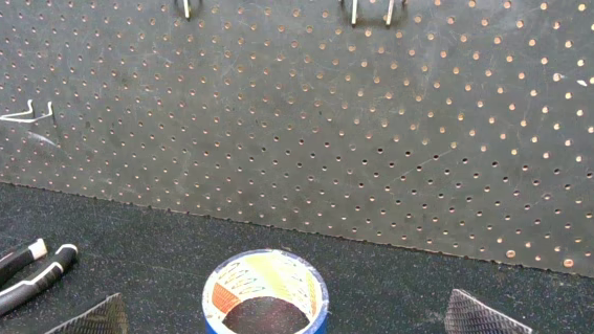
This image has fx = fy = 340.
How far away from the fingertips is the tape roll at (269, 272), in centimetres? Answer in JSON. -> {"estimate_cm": 19.4}
